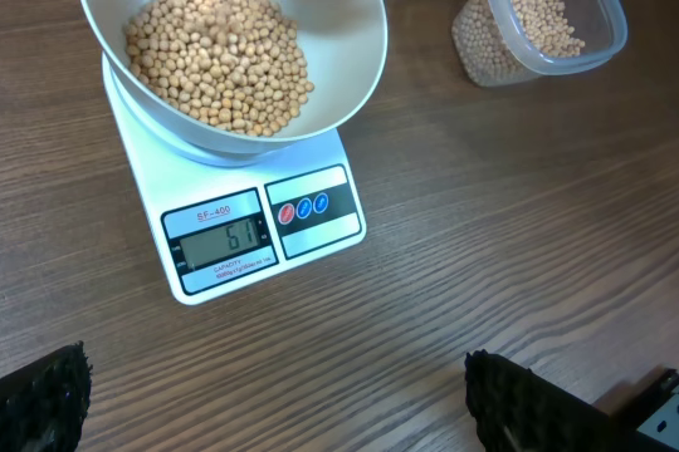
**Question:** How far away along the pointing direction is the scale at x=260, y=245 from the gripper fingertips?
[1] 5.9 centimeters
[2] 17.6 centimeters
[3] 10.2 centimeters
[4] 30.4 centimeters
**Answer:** 2

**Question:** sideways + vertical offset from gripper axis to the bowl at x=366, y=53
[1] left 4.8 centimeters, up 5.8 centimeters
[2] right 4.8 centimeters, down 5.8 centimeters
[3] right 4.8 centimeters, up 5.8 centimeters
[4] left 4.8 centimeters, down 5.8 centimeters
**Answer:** 3

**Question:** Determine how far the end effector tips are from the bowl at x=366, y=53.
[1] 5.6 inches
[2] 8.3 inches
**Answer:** 2

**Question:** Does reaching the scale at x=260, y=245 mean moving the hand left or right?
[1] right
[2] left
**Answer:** 2

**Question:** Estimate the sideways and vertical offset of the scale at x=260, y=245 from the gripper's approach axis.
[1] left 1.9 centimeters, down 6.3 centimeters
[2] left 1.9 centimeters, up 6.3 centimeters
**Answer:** 1

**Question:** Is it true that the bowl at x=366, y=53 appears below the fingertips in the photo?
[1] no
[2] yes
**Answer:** 1

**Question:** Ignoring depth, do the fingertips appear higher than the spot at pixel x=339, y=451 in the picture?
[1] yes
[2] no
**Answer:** 1

